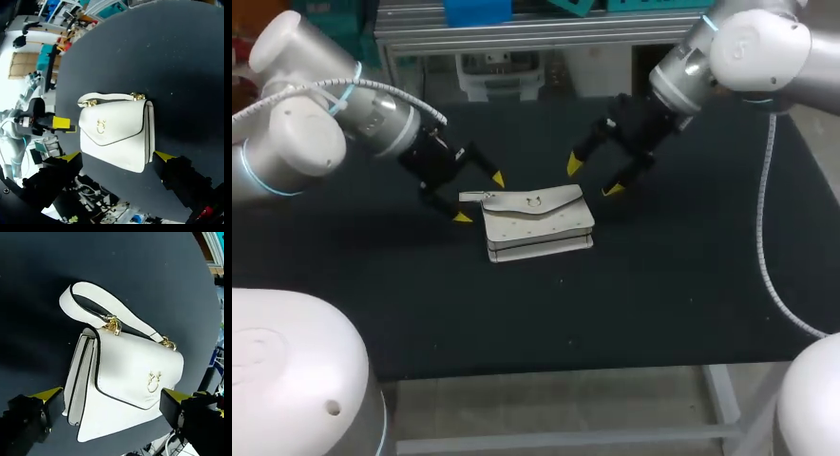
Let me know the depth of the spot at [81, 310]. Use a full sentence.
In camera coordinates, the spot at [81, 310] has a depth of 11.6 centimeters.

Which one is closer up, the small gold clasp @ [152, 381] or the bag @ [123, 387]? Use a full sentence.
Of the two, the small gold clasp @ [152, 381] and the bag @ [123, 387], the one nearest the camera is the bag.

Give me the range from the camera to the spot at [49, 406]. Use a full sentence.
The spot at [49, 406] is at a depth of 7.9 centimeters.

